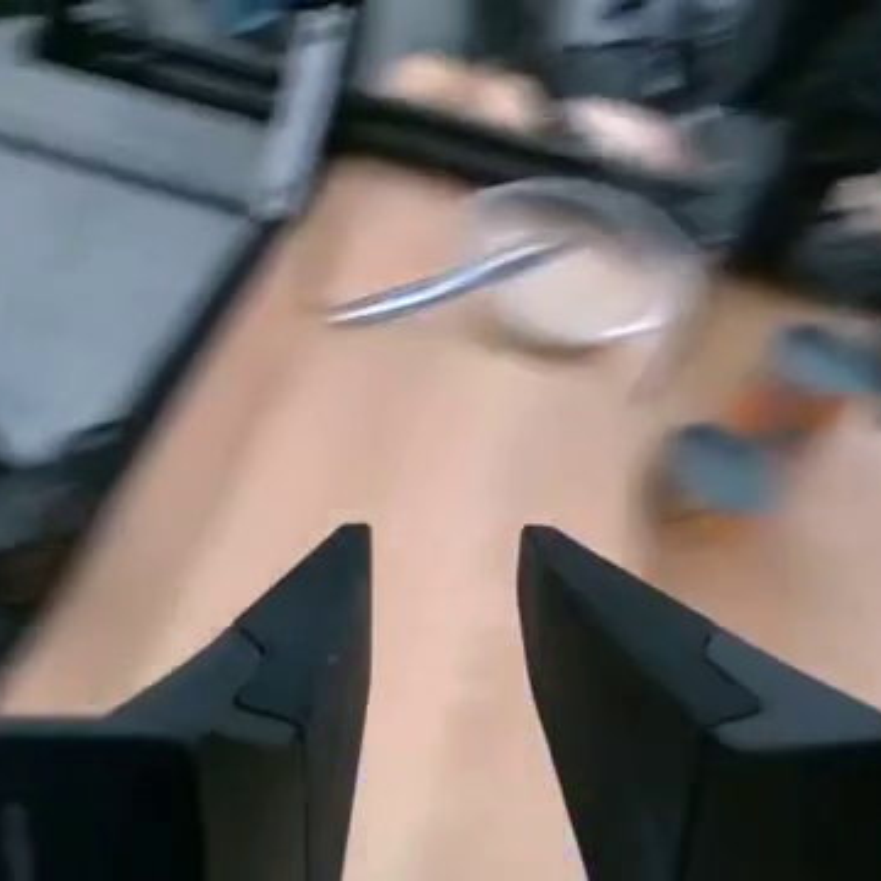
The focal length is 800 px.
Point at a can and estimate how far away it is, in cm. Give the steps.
Position in the image: (825, 368)
Opposite edges: (794, 444), (835, 334)
Apparent size = √((835 - 794)² + (444 - 334)²) = 117 px
Physical size ≈ 7.7 cm
Depth = focal length × physical size / apparent size = 800 × 7.7 / 117 = 52.6 cm
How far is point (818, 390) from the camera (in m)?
0.472
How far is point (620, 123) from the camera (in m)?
0.757
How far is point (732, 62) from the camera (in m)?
0.551
